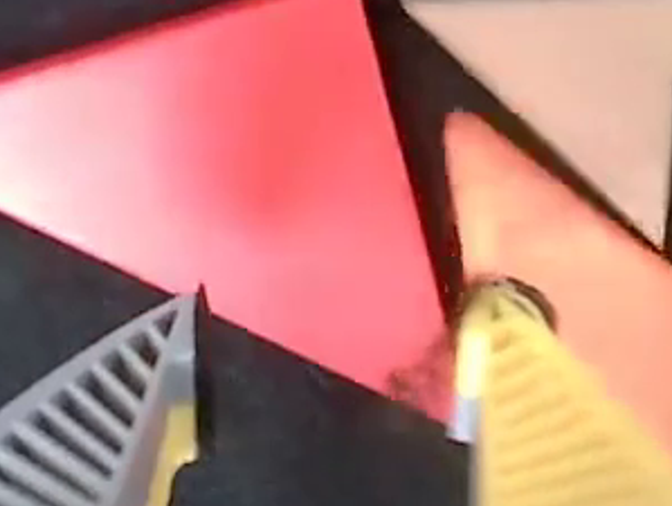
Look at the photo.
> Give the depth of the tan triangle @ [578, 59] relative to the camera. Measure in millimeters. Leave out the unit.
136
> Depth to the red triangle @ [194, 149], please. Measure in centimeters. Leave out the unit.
12.8
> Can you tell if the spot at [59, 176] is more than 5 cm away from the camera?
Yes.
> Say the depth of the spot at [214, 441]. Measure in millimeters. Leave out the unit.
159
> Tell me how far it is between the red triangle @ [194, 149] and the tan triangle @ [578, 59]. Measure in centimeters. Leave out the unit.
5.2
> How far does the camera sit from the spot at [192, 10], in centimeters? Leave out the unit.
13.1
